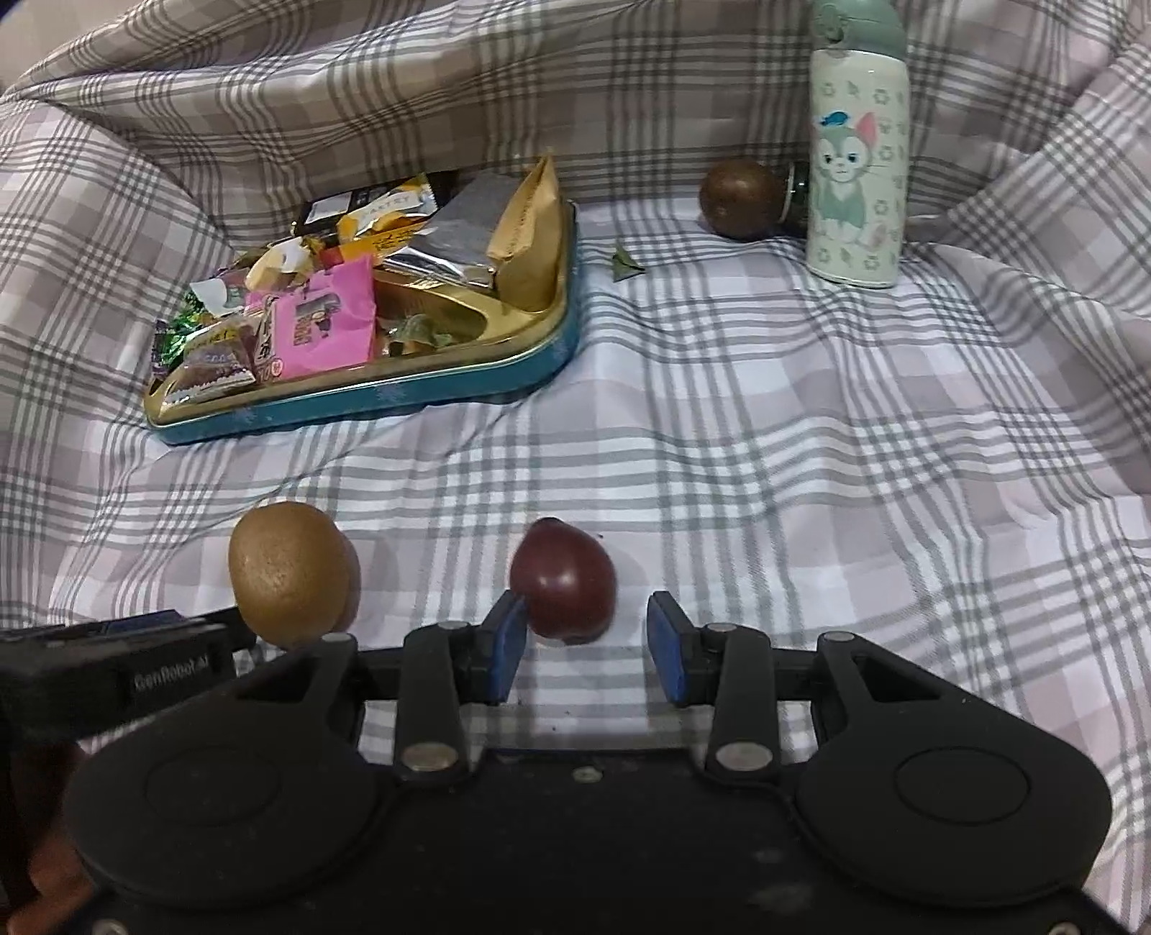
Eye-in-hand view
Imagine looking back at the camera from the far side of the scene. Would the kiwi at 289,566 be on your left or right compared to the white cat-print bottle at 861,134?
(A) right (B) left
A
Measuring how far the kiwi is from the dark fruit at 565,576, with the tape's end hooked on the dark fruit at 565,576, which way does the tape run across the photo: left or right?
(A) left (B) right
A
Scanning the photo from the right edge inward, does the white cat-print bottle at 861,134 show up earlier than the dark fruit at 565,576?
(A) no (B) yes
B
